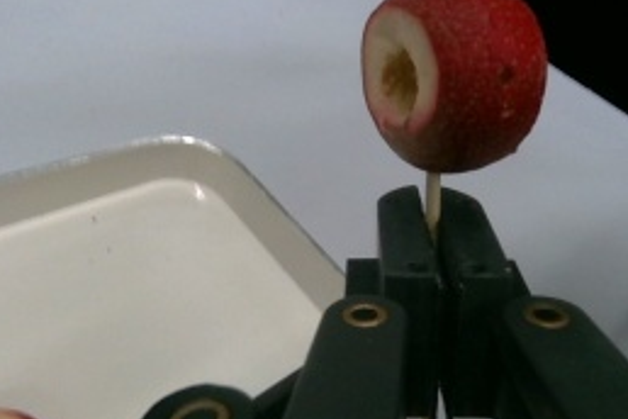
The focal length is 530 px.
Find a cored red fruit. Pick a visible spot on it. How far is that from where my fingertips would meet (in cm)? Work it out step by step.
Where the fingertips would meet: at (415, 237), depth ≈ 11.4 cm
Cored red fruit: at (456, 76), depth ≈ 7.5 cm
Forward = object depth − fingertip depth = 7.5 − 11.4 = -3.9 cm
Right of the fingertips ≈ 0.3 cm
Down from the fingertips ≈ -2.5 cm
Total distance = √(forward² + right² + down²) = √((-3.9)² + 0.3² + (-2.5)²) = 4.6 cm
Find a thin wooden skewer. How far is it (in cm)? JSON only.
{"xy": [434, 200], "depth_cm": 9.1}
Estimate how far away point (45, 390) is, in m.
0.157
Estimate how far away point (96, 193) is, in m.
0.212
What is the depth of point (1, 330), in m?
0.166
